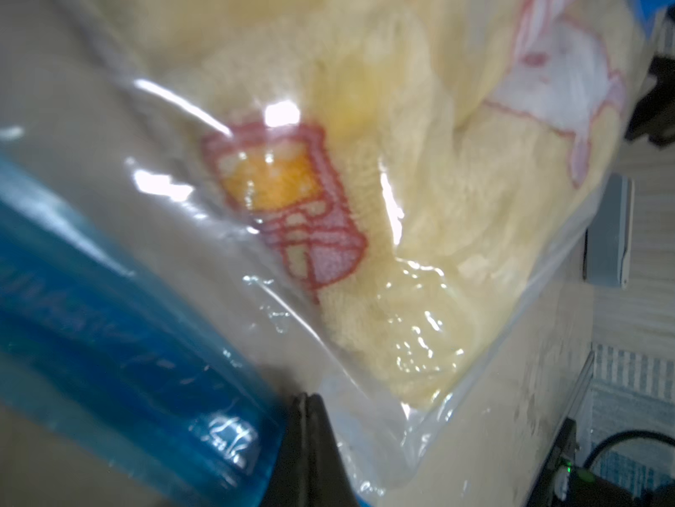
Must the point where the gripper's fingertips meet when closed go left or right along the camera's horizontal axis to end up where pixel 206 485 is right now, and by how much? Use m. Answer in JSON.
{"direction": "left", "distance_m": 0.030}

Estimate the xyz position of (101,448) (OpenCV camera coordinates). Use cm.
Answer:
(-5.6, 4.4, 6.4)

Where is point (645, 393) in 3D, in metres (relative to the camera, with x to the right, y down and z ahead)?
(0.556, 0.238, 0.571)

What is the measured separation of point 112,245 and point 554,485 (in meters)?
0.501

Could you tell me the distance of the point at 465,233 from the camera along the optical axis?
9.7 centimetres

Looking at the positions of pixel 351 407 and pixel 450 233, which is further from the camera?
pixel 351 407

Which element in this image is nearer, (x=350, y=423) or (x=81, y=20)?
(x=81, y=20)

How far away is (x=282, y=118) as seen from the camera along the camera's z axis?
61mm

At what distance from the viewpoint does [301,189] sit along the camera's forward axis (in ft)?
0.229

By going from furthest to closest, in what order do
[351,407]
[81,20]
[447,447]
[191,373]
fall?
[447,447] > [351,407] > [191,373] > [81,20]

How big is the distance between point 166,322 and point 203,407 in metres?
0.027

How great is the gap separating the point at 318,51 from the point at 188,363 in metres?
0.079

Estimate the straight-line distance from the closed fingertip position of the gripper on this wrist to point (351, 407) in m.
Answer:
0.027

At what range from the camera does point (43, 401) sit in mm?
56

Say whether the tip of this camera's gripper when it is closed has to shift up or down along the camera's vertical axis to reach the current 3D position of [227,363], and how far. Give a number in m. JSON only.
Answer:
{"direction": "up", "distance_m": 0.018}

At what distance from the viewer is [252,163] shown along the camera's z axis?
0.063m

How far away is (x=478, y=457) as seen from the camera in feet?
0.729

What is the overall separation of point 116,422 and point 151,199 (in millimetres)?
52

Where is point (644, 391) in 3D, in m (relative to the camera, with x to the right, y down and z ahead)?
(0.554, 0.234, 0.570)

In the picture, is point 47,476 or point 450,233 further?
point 450,233

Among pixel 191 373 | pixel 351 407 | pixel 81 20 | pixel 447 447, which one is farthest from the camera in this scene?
pixel 447 447

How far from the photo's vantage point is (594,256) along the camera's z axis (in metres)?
0.438

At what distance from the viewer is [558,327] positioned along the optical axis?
1.181 feet

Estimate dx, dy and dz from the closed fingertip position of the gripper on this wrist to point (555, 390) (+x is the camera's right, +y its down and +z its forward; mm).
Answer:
(274, 109, 280)

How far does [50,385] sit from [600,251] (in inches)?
22.48

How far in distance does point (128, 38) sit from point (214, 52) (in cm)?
1.5

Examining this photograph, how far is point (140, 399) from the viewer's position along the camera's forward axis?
6.8 centimetres
